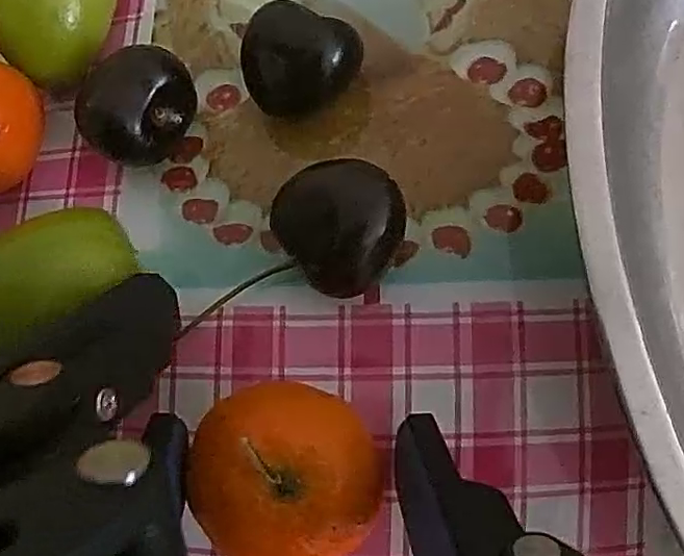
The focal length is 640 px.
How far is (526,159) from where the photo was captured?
143 mm

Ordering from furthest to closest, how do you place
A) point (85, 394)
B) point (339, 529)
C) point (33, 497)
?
point (339, 529) > point (85, 394) > point (33, 497)

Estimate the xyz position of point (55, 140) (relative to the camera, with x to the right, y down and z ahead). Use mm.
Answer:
(-76, -37, 157)

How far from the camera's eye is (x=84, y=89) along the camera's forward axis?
136mm

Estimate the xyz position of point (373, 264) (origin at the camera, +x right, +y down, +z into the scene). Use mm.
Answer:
(6, -3, 125)

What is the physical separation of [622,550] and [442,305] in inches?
2.68

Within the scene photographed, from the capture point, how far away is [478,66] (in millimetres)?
149

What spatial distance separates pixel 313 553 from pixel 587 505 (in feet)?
0.200

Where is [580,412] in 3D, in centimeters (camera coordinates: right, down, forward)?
(5.2, 2.9, 12.9)

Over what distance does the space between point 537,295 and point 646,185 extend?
3.5cm

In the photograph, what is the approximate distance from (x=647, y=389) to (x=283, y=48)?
100mm

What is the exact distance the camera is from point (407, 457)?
0.107 meters

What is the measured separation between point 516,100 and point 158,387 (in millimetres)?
108

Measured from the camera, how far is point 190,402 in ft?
0.451

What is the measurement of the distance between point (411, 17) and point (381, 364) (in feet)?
0.286

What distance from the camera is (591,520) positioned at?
4.85 inches

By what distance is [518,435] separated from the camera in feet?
0.424

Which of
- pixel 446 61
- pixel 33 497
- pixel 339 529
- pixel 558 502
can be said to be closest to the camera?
pixel 33 497

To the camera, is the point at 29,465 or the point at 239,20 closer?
the point at 29,465

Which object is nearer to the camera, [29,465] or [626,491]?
[29,465]

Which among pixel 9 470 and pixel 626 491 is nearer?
pixel 9 470

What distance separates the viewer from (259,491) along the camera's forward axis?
0.103m

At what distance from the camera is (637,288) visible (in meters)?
0.113
